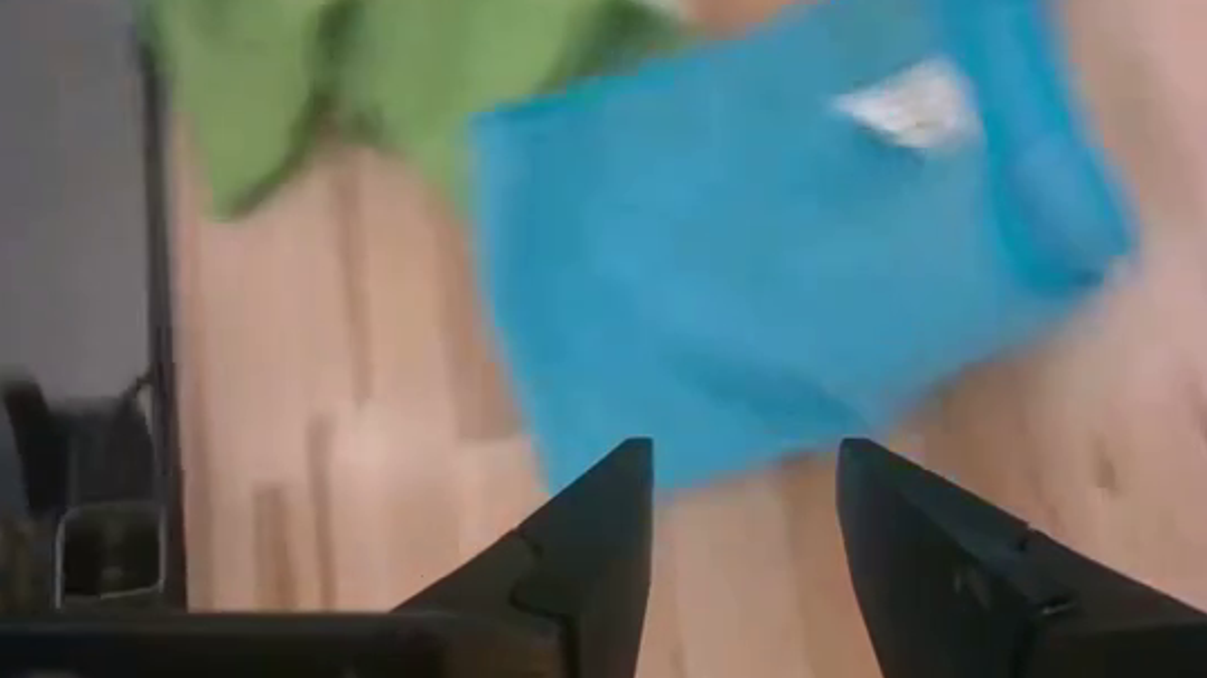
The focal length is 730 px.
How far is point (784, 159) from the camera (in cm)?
22.6
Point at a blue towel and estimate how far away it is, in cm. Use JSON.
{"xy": [800, 215], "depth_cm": 22.2}
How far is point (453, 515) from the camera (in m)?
0.295
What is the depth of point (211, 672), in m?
0.035
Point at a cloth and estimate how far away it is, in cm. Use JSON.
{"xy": [388, 30], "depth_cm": 30.7}
